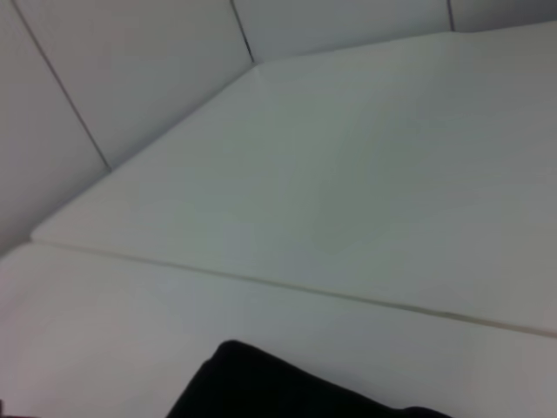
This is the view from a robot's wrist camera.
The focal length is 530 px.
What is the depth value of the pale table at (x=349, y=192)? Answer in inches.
20.9 inches
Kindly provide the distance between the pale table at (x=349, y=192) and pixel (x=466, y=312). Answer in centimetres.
20.6 centimetres
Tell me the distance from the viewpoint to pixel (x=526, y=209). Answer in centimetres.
41.9 centimetres
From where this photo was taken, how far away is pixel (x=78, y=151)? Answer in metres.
0.793 metres
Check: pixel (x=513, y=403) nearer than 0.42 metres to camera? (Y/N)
Y
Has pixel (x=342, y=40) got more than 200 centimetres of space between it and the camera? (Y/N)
N
